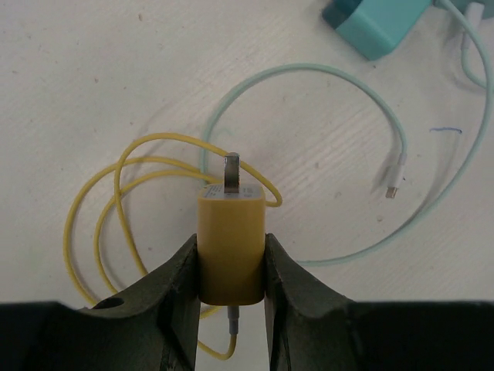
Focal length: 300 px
Shove the teal plug at (374, 26) toward the yellow plug at (230, 208): does it go right or left in this picture? Answer in JSON. -> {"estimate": "left"}
Suppose a pointer is wrongly resting on the teal plug at (374, 26) instead of the yellow plug at (230, 208). To fix it, should it slide left or right in the picture? Answer in JSON. -> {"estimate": "left"}
If you slide a sheet of paper up over the printed photo from its bottom edge, which of the yellow plug at (230, 208) or the teal plug at (374, 26) gets hidden first? Answer in JSON. -> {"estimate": "the yellow plug"}
